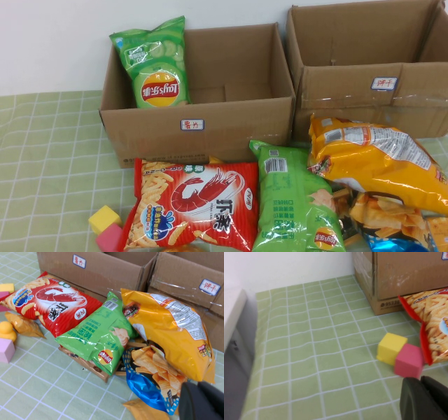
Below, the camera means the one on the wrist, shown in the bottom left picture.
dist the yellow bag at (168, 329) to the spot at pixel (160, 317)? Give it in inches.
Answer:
Best guess: 1.4in.
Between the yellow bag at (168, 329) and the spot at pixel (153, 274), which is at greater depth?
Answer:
The spot at pixel (153, 274) is more distant.
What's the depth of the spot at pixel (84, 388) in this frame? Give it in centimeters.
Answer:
The spot at pixel (84, 388) sits about 41.0cm away.
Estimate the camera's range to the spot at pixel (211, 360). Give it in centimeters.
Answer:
It's about 36.4cm away.
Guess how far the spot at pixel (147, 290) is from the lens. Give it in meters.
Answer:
The camera is 0.541m from the spot at pixel (147, 290).
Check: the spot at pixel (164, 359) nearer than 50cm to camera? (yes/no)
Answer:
Yes
